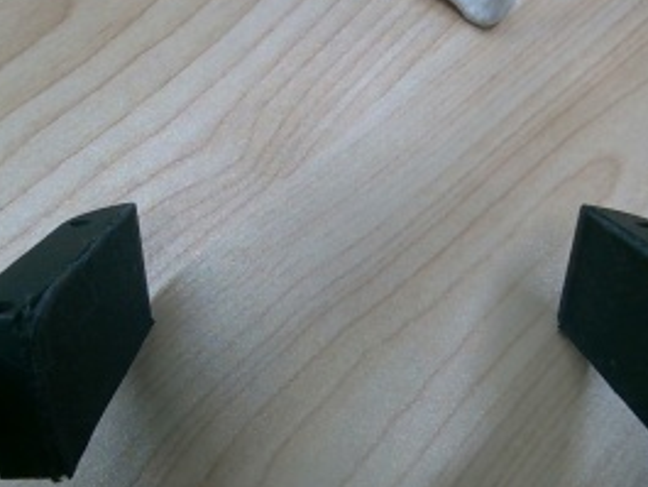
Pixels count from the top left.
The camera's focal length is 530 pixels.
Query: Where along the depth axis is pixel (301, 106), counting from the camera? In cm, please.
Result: 12 cm
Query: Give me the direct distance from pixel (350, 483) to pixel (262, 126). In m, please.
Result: 0.08 m
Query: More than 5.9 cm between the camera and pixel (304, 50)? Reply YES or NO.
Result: YES
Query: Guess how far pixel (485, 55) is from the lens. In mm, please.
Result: 132 mm
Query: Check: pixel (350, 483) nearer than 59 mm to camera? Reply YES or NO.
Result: NO
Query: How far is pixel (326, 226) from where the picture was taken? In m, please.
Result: 0.11 m
